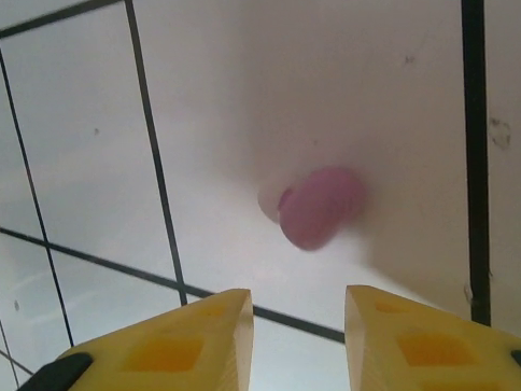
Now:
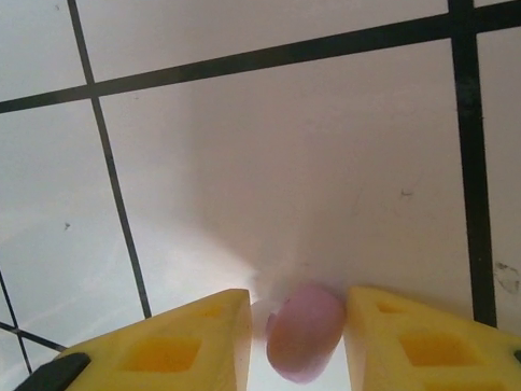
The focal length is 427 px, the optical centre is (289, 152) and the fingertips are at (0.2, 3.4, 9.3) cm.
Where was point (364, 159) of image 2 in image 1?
[373, 30]
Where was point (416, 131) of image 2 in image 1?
out of view
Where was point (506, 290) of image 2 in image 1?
[498, 146]
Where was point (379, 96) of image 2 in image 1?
out of view
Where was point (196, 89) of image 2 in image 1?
out of view
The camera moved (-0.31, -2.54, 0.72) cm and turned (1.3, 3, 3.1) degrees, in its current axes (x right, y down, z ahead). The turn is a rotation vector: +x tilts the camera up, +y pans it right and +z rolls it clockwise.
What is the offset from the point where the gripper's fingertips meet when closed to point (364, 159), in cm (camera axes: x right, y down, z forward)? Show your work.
Same point in image 1: (373, 30)
Lens distortion: small
With the camera's turn undone = (373, 30) rotated by (-1.3, -3, -3.1) degrees = (343, 38)
Shift in y = 38 - 159 = -121 px
Pixels from centre = 38 - 152 = -114 px
Depth = (focal length * move down - pixels from centre * move ahead) / shift = (427 * (-2.54) - (-114) * 0.72) / (-121) = (-1084.58 - (-82.08)) / (-121) = -1002.5 / (-121) = 8.3 cm
Right of the camera = (x - centre x) * depth / focal length = (364 - 289) * 8.3 / 427 = 1.5 cm
Down from the camera = (y - centre y) * depth / focal length = (159 - 152) * 8.3 / 427 = 0.1 cm
Offset = (right, down, depth) - fingertips = (1.5, 0.1, 8.3) - (0.2, 3.4, 9.3) = (1.3, -3.3, -1.0) cm
Would closing now pinch that exact spot? no
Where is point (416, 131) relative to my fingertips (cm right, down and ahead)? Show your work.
Same point in image 1: out of view, so can't triangulate
Depth by eye ≈ 7.6 cm
Right of the camera = (x - centre x) * depth / focal length = (416 - 289) * 7.6 / 427 = 2.3 cm
Down from the camera = (y - centre y) * depth / focal length = (131 - 152) * 7.6 / 427 = -0.4 cm
Offset = (right, down, depth) - fingertips = (2.3, -0.4, 7.6) - (0.2, 3.4, 9.3) = (2.1, -3.8, -1.7) cm
Would closing now pinch that exact spot? no
